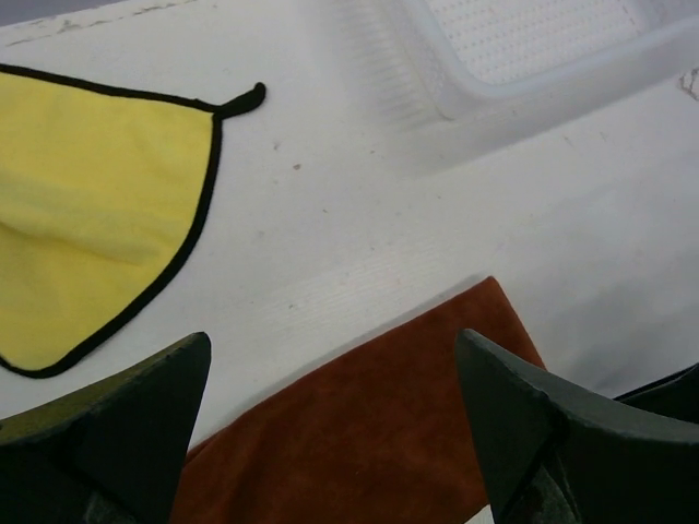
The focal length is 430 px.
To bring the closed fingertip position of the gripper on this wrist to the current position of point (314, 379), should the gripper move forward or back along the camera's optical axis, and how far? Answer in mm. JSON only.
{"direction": "forward", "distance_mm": 187}

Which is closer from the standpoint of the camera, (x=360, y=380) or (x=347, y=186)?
(x=360, y=380)

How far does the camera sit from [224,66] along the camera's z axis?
39.2 cm

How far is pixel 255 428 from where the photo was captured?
32.1cm

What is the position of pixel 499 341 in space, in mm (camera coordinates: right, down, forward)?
(124, 65, 368)

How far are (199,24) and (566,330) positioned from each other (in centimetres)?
44.5

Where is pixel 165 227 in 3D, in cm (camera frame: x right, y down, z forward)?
(-15.8, -3.1, 35.0)

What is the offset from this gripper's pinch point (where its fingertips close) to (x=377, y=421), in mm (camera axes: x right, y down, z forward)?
(25, 100, 188)

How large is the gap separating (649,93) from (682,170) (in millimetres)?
92

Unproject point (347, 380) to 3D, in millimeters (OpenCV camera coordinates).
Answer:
(-7, 92, 340)

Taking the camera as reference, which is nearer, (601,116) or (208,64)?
(208,64)

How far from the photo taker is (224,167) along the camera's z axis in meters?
0.37

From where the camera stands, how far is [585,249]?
407mm

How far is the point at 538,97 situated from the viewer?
0.43m

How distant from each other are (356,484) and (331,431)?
4.3 centimetres

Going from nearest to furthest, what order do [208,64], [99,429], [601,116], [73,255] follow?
1. [99,429]
2. [73,255]
3. [208,64]
4. [601,116]

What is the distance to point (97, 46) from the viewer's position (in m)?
0.38

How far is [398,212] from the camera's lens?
1.272ft

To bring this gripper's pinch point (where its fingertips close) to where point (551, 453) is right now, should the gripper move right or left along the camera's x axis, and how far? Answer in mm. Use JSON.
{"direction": "right", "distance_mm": 45}

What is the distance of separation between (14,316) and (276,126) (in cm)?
25.8

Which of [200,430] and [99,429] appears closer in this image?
[99,429]

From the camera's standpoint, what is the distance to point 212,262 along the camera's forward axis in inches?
13.96

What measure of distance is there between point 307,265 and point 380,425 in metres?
0.14

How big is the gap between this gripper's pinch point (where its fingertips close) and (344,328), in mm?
213

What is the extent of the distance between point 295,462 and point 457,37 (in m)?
0.43

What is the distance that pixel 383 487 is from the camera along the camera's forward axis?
32.6 cm

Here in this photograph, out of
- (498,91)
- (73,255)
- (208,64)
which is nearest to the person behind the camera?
(498,91)
